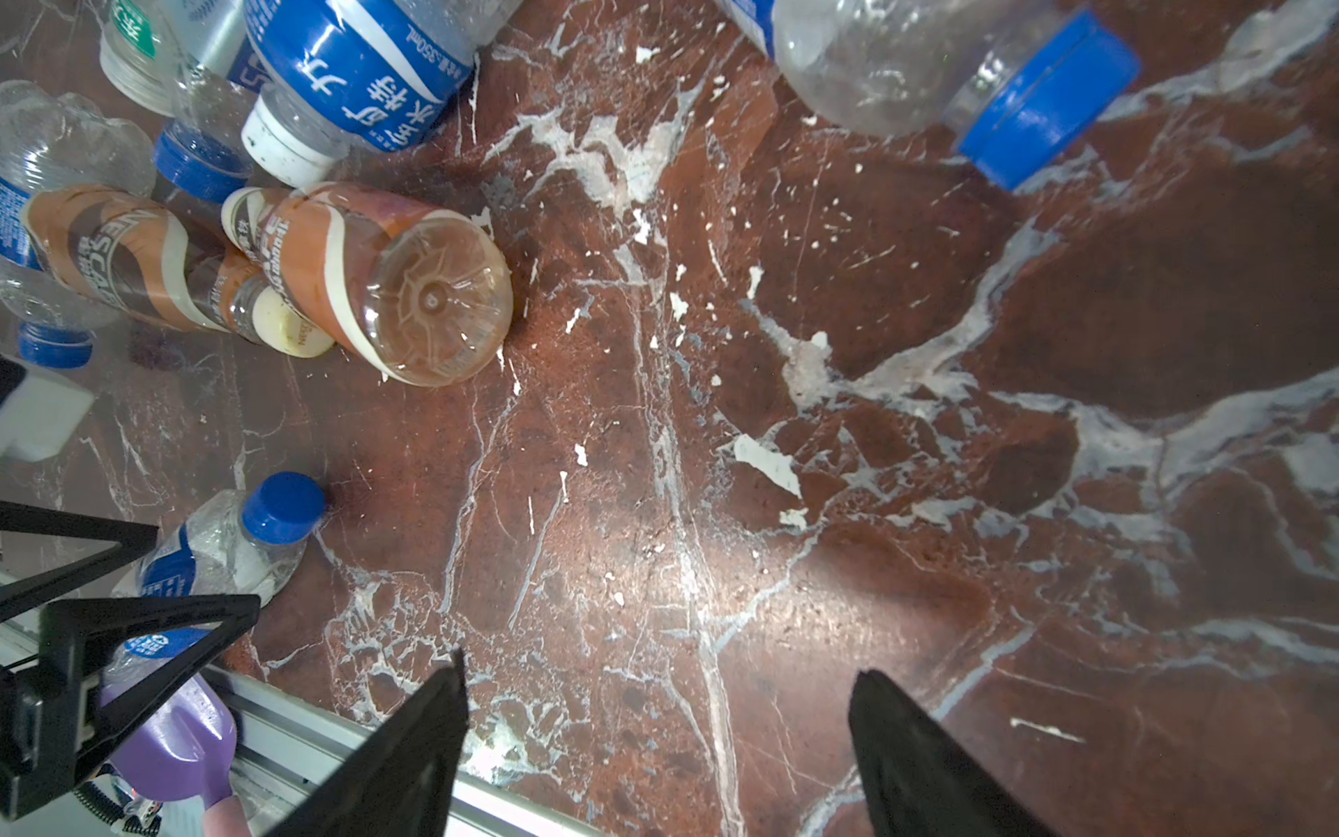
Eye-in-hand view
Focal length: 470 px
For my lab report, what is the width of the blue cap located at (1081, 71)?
approximately 1.8 centimetres

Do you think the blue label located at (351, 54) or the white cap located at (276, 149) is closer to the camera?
the blue label

